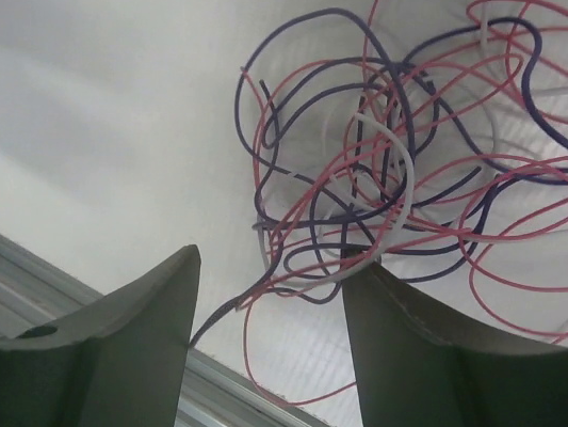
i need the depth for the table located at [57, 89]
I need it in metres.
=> ~0.224 meters
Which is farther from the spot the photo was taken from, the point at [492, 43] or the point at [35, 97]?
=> The point at [35, 97]
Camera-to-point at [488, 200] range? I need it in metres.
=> ~0.166 meters
